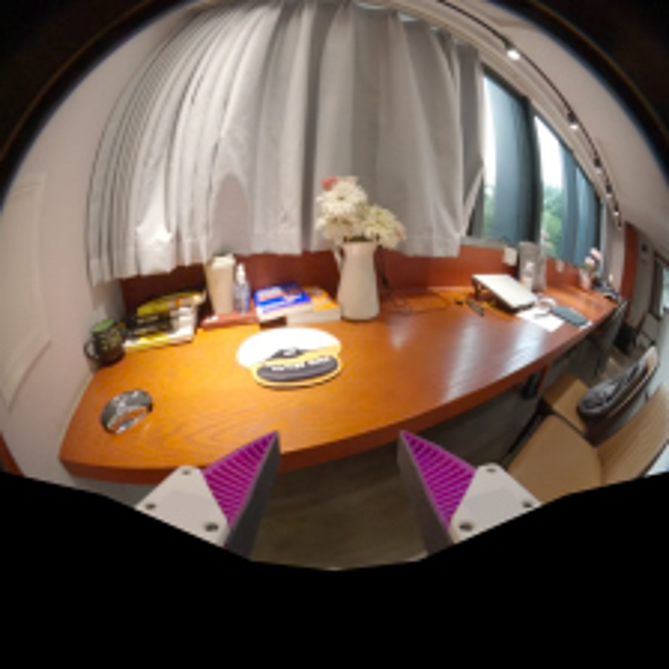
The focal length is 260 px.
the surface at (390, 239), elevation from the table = 23.7cm
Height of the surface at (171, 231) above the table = 28.7cm
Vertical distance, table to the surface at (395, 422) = 0.0cm
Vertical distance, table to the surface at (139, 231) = 30.5cm
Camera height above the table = 29.9cm
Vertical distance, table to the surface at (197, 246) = 23.3cm
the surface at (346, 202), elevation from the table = 32.2cm
